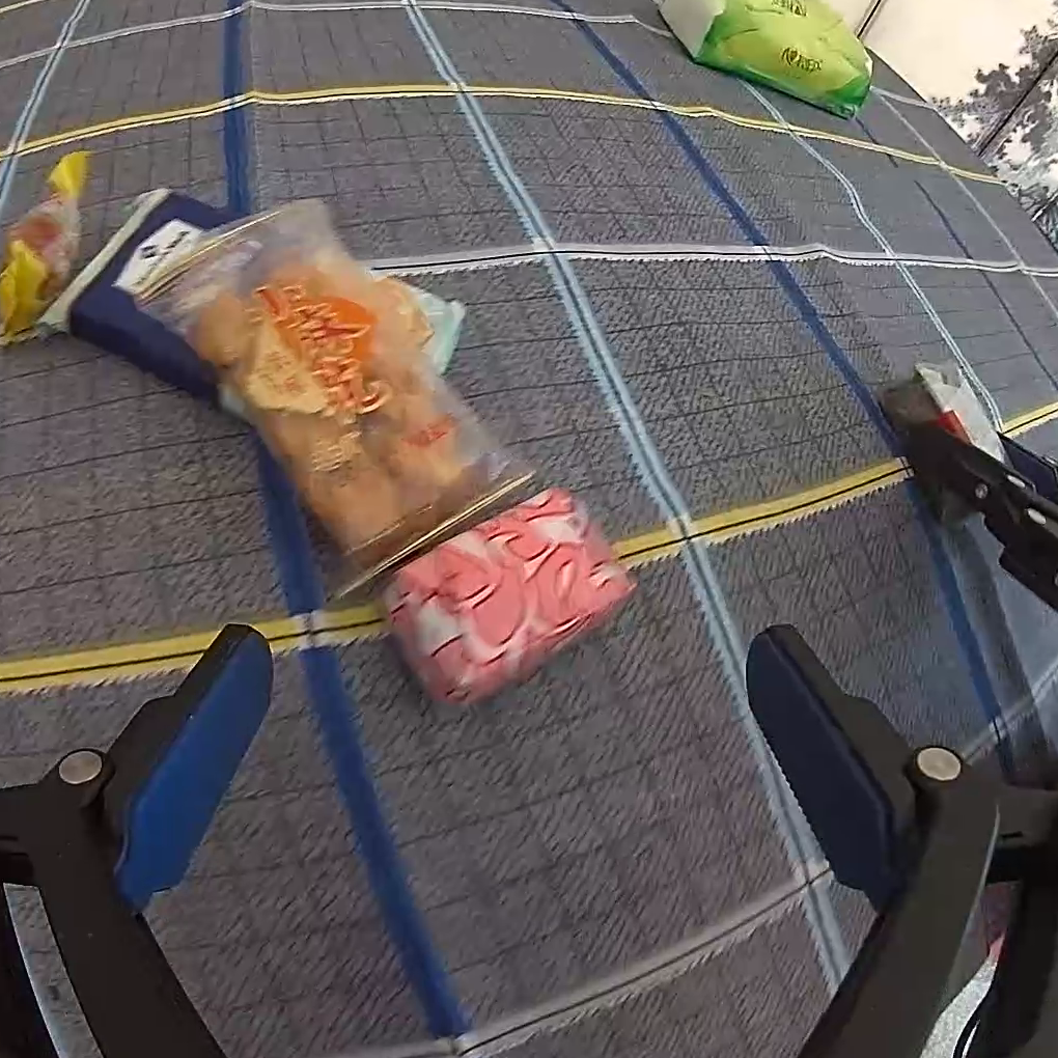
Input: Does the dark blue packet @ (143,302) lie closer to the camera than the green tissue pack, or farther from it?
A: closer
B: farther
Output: A
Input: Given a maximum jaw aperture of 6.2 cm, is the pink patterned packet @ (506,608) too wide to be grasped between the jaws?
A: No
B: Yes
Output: A
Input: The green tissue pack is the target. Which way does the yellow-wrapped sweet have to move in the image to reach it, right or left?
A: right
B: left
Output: A
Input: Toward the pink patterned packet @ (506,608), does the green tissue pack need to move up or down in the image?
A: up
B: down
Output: B
